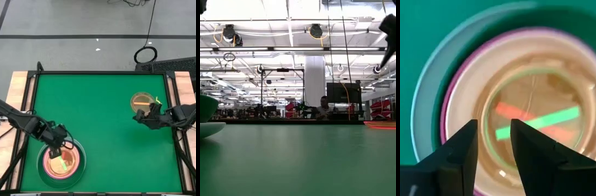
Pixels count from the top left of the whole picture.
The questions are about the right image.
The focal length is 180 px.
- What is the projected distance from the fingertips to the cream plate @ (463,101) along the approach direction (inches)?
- approx. 2.8 inches
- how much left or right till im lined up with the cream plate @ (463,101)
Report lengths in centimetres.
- left by 2.3 centimetres
